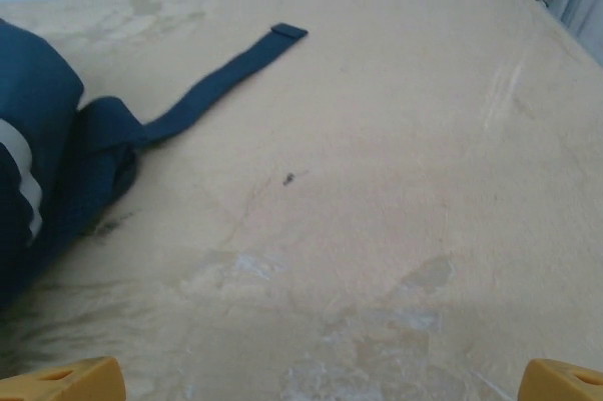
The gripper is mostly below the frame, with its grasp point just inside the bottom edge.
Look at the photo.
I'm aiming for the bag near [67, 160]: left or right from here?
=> left
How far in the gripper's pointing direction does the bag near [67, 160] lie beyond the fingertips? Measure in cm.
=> ~11.0 centimeters
